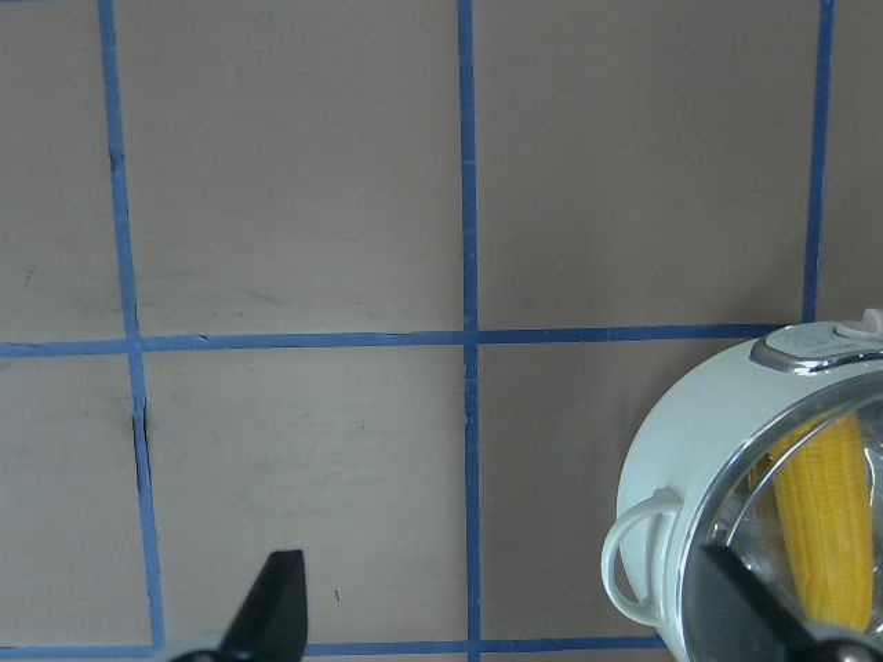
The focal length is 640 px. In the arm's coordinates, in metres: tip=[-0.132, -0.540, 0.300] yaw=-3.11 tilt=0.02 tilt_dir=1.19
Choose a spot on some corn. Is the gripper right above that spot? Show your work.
Corn: at (822, 493)
Where the gripper would land: (466, 363)
Error right in the picture: about 0.206 m
Error up in the picture: about -0.062 m
Picture right, in the arm's axes = (cos(yaw), sin(yaw)) = (cos(-3.11), sin(-3.11)) = (-1.000, -0.032)
Picture up, in the arm's axes = (-sin(yaw), cos(yaw)) = (0.032, -1.000)
Move = error right * picture right + error up * picture up = 0.206 * (-1.000, -0.032) + (-0.062) * (0.032, -1.000) = (-0.208, 0.055) m
Target = tip + move = (-0.132, -0.540) + (-0.208, 0.055) = (-0.340, -0.485) m
Distance to move = sqrt((-0.208)^2 + 0.055^2) = 0.215 m
Lined up (within 0.02 m)? 0.215 >= 0.02, so no
